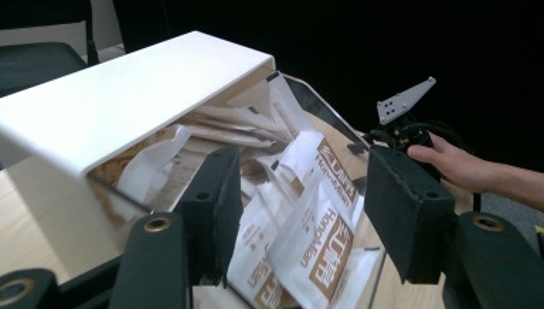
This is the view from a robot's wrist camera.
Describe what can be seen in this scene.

A white box lies on a light wooden surface with many white and brown sachets in and spilling out of it. Black gripper fingers are in the foreground, and on the right a person's hand holds a dark device with a metal plate attached. The background is mostly black, with part of a dark chair at the upper left.

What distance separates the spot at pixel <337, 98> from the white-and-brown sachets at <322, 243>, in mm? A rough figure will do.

729

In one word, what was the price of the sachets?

Unknown

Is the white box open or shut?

The white box is open.

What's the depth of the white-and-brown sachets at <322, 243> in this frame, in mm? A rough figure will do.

159

